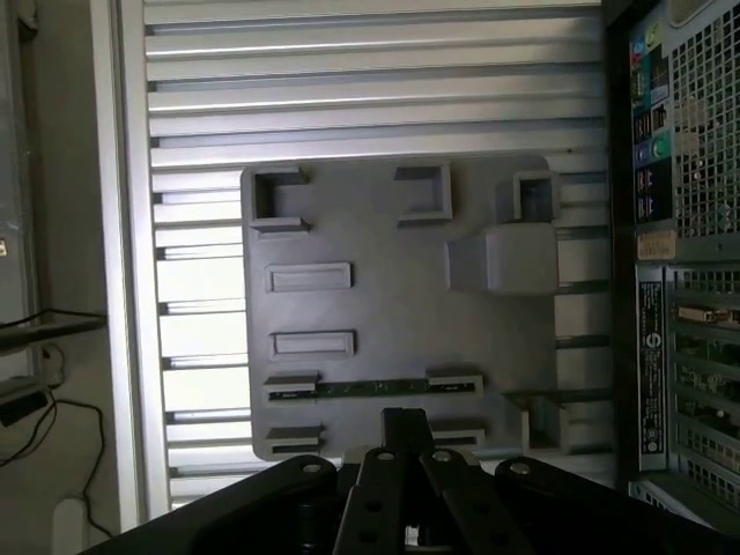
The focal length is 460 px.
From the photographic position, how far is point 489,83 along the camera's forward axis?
324 millimetres

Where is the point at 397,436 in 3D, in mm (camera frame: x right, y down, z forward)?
(8, 42, 123)

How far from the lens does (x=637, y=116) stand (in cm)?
30.0

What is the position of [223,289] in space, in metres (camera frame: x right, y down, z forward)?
(-0.104, 0.005, 0.326)

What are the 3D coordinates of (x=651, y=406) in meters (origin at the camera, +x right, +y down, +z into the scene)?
(0.194, 0.085, 0.309)

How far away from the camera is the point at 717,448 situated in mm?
266

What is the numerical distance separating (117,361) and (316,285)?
0.511 ft

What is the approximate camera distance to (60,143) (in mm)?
1141

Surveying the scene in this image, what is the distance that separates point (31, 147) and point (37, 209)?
0.156m

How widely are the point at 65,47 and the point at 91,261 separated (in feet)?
1.798

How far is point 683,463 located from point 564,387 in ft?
0.277

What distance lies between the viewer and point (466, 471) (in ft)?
0.328

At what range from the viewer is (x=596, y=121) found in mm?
326

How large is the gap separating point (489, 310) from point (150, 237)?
24.7cm

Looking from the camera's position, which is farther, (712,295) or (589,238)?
(589,238)

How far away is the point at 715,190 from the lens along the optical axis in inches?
9.31

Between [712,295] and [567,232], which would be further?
[567,232]

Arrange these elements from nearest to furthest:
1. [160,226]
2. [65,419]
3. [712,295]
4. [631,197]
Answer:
[712,295] → [631,197] → [160,226] → [65,419]

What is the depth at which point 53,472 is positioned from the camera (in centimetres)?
119.8

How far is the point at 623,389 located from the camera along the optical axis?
31.3cm

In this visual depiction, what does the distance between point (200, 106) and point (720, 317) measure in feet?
1.190

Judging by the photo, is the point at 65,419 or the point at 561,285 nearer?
the point at 561,285

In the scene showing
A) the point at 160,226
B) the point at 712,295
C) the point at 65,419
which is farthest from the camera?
the point at 65,419
